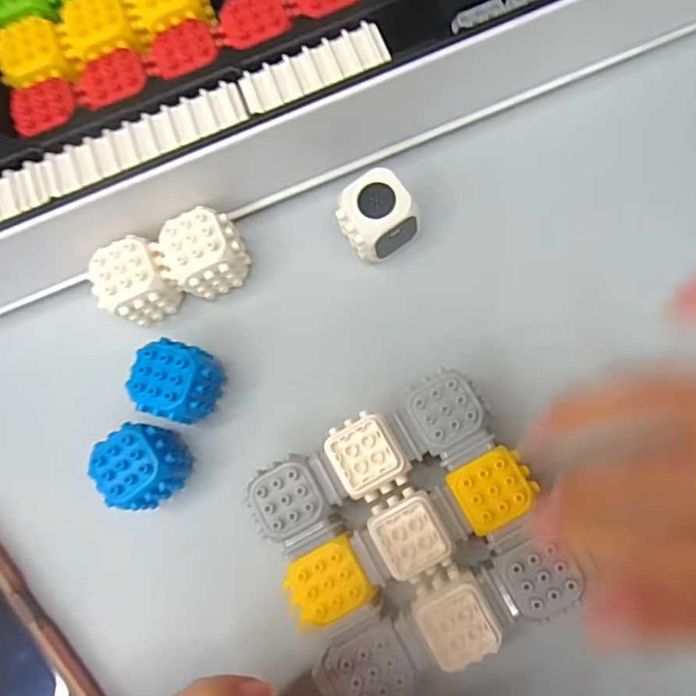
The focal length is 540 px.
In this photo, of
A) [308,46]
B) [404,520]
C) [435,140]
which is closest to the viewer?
[404,520]

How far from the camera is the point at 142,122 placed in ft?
0.89

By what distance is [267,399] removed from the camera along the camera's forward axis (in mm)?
282

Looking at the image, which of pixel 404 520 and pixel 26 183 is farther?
pixel 26 183

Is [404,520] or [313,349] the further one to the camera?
[313,349]

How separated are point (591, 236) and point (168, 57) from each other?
0.22m

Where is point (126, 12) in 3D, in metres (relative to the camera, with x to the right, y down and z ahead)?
(-0.110, -0.166, 0.303)

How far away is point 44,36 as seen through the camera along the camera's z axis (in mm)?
302

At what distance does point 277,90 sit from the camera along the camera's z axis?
0.870 feet

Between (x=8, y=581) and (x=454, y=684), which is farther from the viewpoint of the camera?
(x=8, y=581)

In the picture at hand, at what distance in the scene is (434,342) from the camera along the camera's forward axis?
0.27 metres

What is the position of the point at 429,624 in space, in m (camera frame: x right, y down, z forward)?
(0.033, 0.112, 0.205)

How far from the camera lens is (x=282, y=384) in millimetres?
282

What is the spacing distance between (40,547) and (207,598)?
95mm

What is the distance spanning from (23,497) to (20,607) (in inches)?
2.35

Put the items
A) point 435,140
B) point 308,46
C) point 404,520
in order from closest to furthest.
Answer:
point 404,520, point 308,46, point 435,140

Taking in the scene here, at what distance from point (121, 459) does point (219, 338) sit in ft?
0.27

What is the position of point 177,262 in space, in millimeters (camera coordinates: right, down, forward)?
(-80, -38, 270)

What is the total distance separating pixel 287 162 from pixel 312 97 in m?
0.04

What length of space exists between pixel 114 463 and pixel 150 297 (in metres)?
0.08

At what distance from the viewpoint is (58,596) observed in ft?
0.90

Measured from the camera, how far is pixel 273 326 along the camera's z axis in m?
0.29

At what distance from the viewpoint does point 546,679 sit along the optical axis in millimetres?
233
